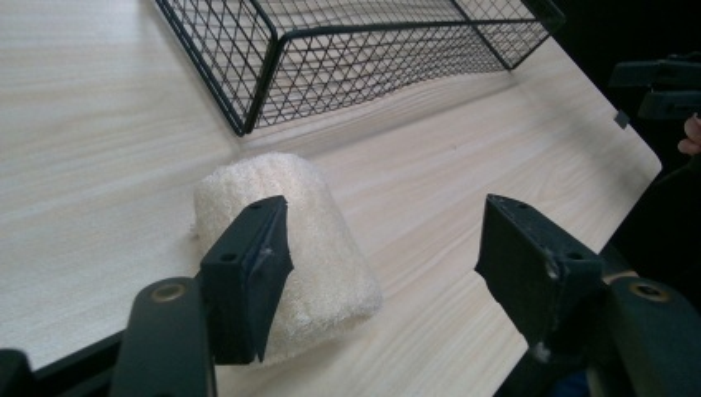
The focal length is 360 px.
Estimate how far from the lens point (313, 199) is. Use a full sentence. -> The z-distance from the camera to point (313, 199) is 14.7 centimeters.
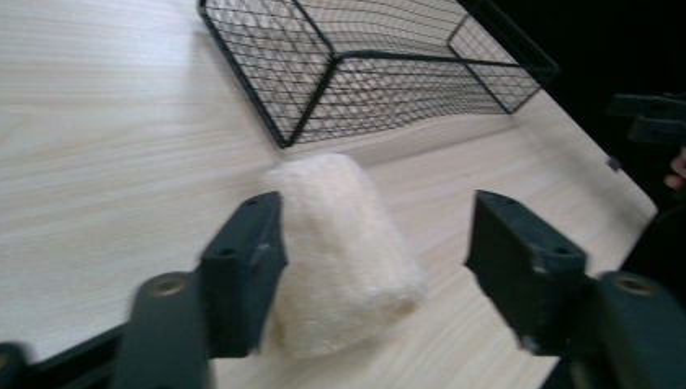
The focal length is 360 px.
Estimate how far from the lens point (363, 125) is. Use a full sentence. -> The z-distance from the camera to point (363, 125) is 29.9 centimeters.
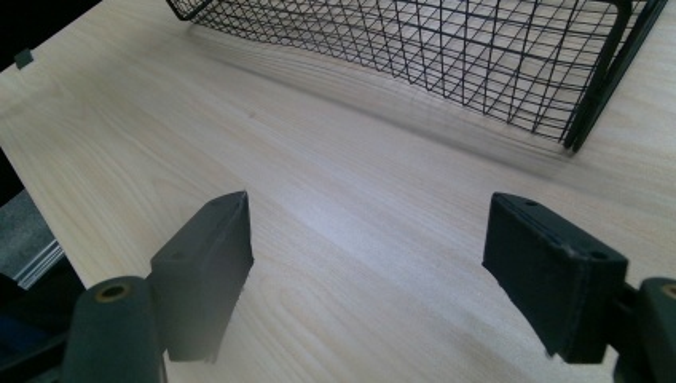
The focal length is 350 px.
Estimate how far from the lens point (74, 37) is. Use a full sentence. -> The z-distance from the camera to point (74, 37) is 43.8 centimeters.
